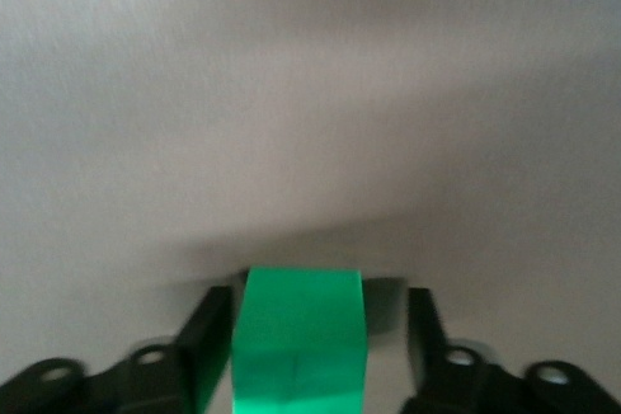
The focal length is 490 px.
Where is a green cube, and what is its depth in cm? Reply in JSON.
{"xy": [297, 354], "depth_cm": 12.1}
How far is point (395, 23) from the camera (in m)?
0.127
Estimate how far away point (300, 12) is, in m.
0.125
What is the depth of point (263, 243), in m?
0.148
